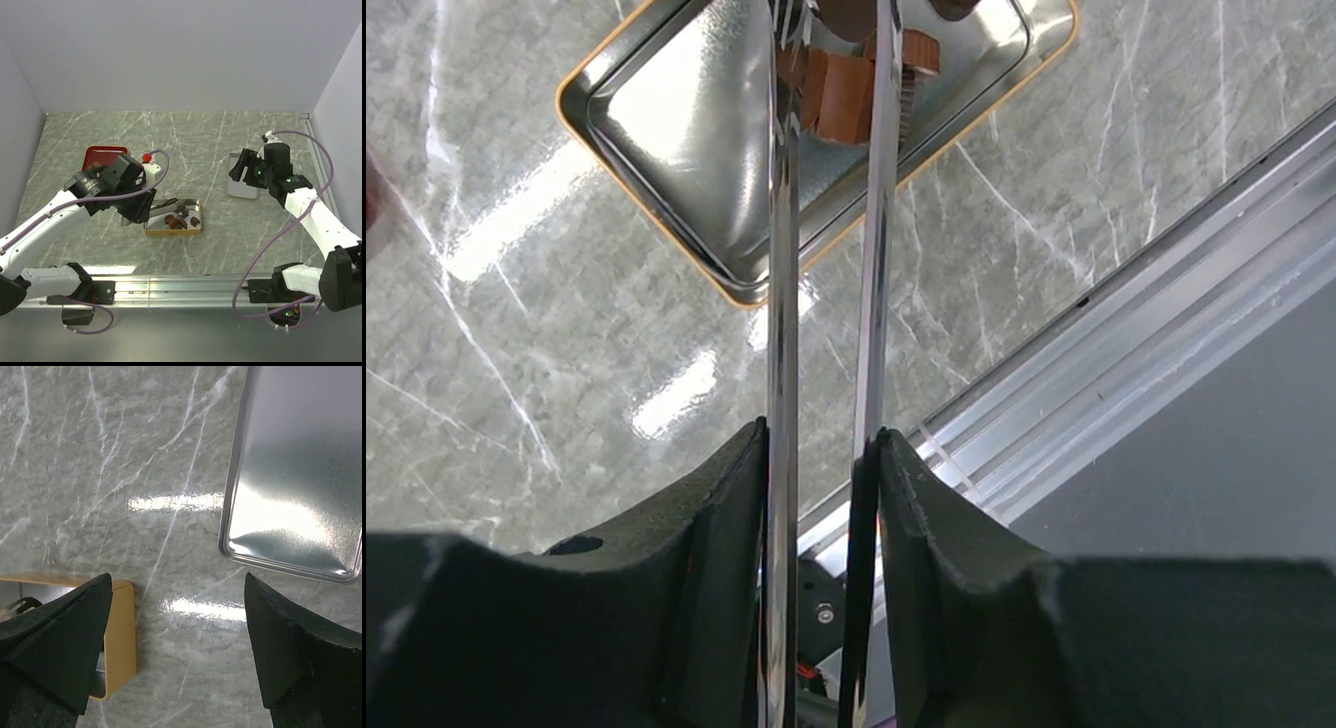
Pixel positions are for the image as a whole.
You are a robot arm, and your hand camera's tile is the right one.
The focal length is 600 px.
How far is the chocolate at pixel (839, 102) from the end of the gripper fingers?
7.0 in

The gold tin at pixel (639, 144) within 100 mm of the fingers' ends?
No

